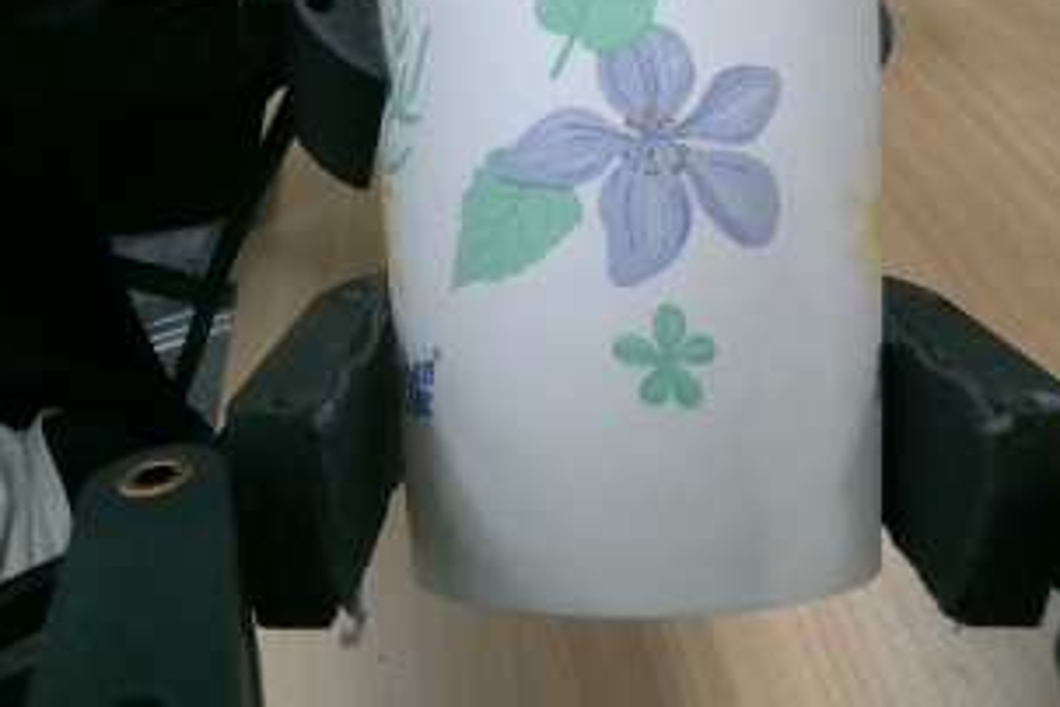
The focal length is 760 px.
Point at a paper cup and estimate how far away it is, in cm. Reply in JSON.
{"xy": [627, 8], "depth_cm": 6.6}
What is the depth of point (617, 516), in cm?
6.9
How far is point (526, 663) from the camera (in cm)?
20.4
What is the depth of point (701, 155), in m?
0.066
